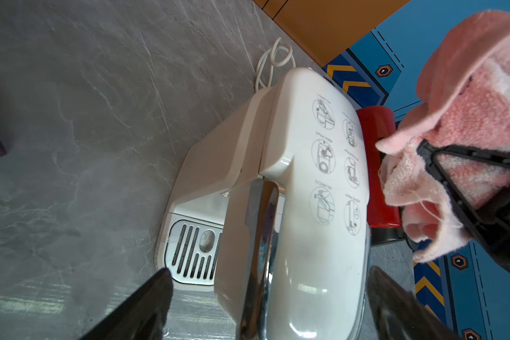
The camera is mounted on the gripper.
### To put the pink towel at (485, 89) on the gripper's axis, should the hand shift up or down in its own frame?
up

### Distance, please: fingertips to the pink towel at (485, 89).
about 16.6 centimeters

